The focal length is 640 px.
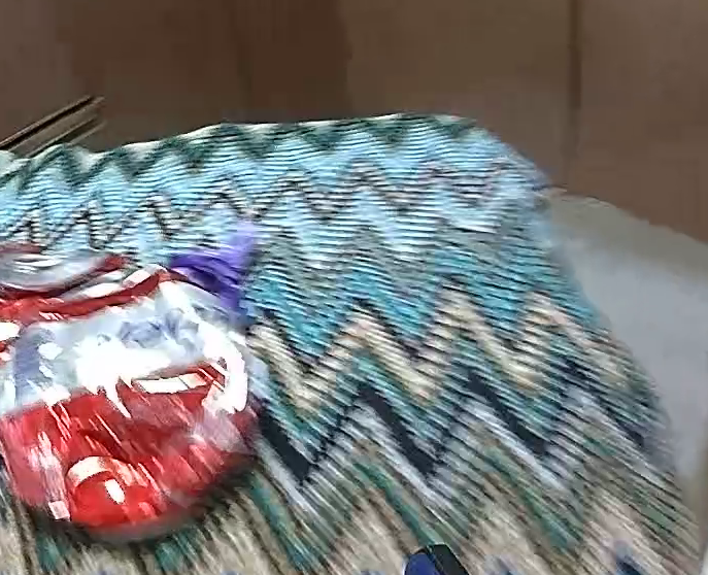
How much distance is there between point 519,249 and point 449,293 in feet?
0.18

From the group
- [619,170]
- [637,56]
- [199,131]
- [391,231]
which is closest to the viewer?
[391,231]

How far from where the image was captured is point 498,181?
362mm

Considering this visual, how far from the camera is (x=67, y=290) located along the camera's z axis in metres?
0.27

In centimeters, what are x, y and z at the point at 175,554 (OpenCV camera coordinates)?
(-5.5, 8.6, 18.5)

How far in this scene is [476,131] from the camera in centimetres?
42.7

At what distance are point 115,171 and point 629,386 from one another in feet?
1.13

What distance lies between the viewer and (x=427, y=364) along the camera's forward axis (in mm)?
250

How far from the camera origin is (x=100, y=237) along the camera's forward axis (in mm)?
348

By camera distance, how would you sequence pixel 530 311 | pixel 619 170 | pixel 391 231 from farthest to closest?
pixel 619 170, pixel 391 231, pixel 530 311

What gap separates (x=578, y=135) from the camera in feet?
3.46

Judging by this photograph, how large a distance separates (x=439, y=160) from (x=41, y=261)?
9.56 inches

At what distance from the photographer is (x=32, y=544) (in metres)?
0.19

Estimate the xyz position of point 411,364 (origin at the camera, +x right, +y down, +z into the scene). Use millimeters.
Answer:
(23, 30, 251)

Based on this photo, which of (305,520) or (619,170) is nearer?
(305,520)

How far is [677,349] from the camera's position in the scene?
0.93 metres

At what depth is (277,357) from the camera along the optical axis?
260 mm

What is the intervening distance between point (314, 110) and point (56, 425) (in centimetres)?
103.5

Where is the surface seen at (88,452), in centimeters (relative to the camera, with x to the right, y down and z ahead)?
(-8.8, 5.5, 19.3)

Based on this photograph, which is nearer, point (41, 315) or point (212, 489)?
point (212, 489)

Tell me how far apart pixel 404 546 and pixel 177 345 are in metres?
0.10

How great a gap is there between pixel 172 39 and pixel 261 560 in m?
0.79

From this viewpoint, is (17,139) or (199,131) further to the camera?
(17,139)
